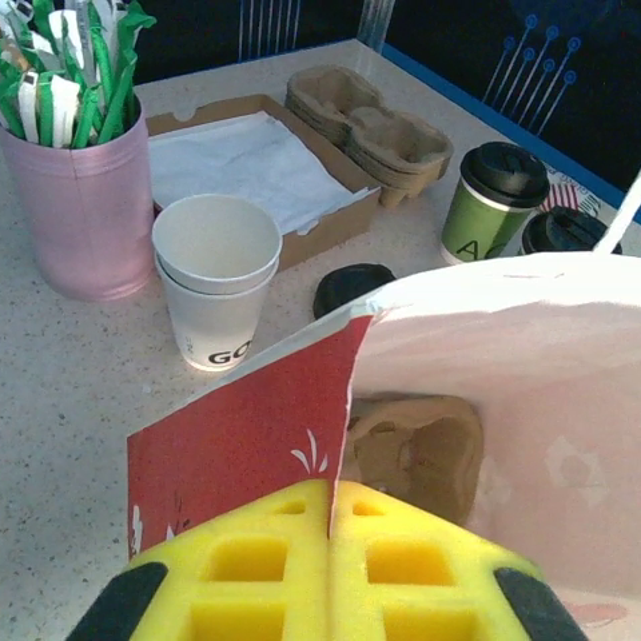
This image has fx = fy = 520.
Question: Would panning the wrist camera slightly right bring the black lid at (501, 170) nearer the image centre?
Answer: Yes

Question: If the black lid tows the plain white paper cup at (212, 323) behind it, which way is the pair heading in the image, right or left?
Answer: Right

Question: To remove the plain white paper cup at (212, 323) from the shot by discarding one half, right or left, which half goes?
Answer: Left

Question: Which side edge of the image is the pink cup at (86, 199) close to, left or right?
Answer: Left

